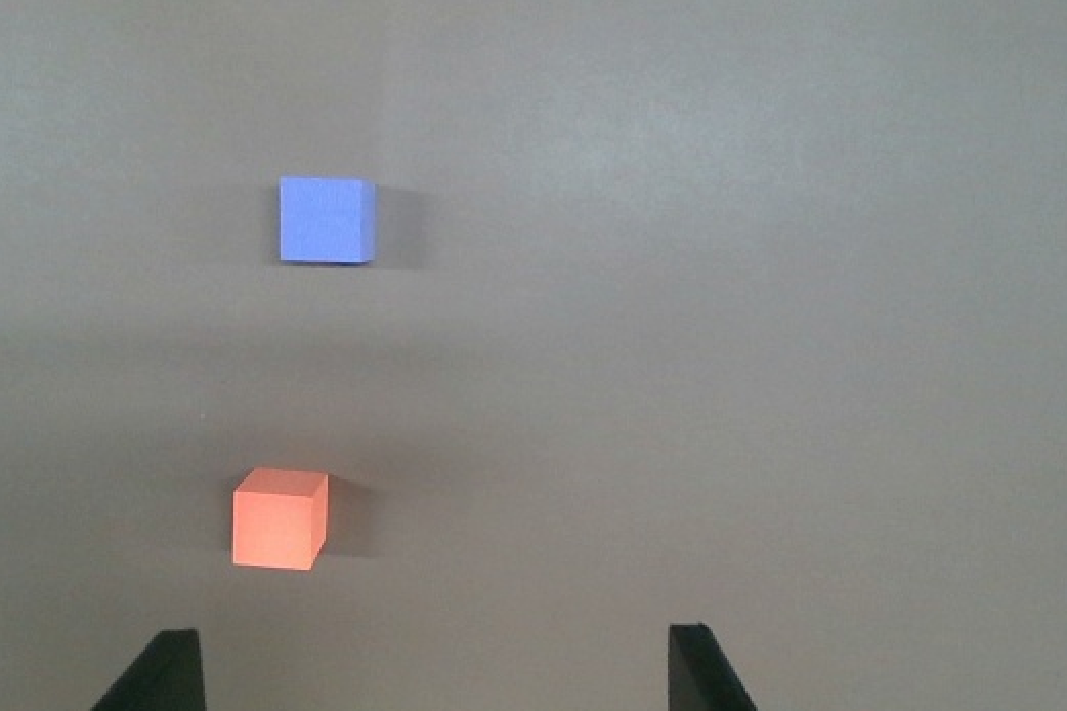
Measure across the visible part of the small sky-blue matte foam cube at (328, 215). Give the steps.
Real span ≈ 6.0 cm
Endpoints: (328, 179), (328, 263)
Span in pixels = 263 - 179 = 84 px
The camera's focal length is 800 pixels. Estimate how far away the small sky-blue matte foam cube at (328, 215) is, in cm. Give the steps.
Depth = focal length × real span / span in pixels = 800 × 6.0 / 84 = 57.1 cm
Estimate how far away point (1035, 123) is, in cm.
60.8
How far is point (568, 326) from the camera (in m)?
0.645
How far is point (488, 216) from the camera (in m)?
0.632
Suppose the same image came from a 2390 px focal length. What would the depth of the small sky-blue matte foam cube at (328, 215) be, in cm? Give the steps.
Depth = focal length × real span / span in pixels = 2390 × 6.0 / 84 = 170.7 cm
